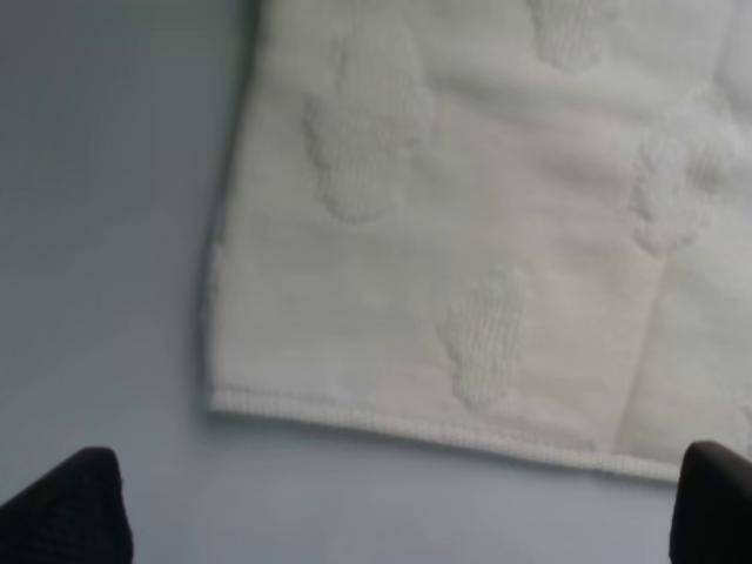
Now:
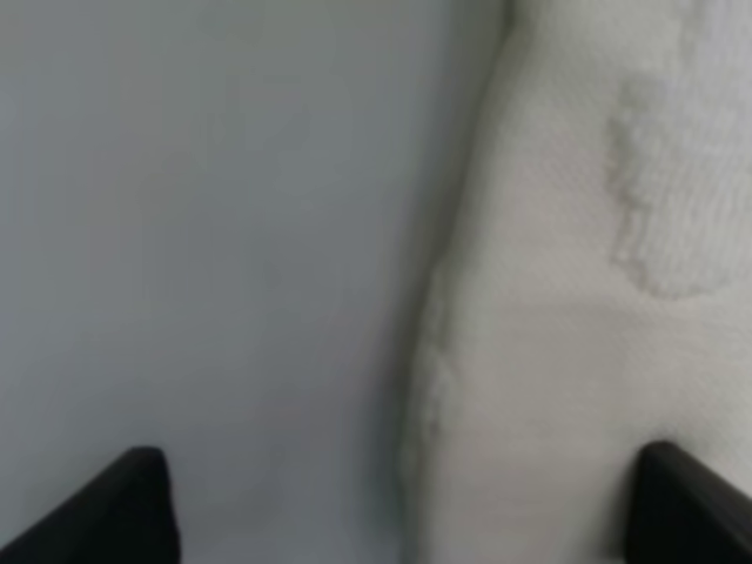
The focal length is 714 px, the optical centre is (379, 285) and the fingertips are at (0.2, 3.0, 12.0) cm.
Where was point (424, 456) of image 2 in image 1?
[210, 307]
